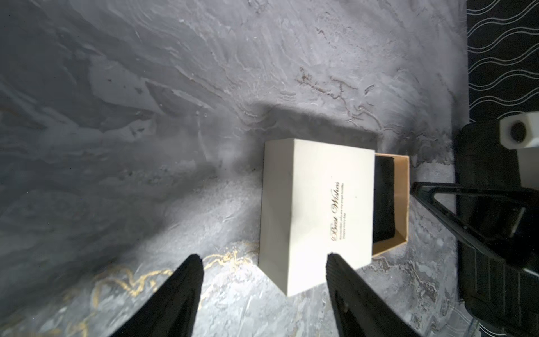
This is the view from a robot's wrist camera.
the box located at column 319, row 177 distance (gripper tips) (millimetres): 62
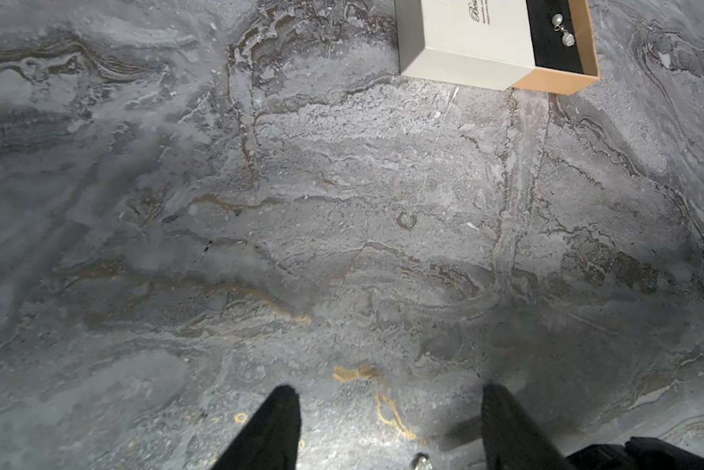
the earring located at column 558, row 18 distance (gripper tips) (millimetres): 310
